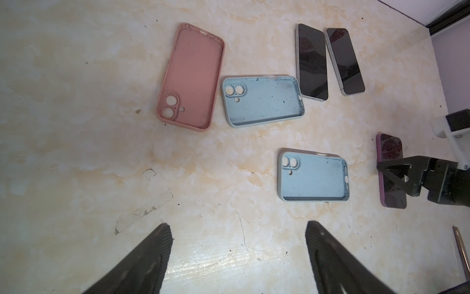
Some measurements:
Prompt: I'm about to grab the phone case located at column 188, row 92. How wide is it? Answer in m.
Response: about 0.075 metres

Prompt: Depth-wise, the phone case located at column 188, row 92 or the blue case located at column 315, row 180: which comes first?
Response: the phone case

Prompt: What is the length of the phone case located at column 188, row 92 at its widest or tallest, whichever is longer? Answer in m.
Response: about 0.152 metres

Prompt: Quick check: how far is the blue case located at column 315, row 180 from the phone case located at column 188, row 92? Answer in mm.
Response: about 253 millimetres

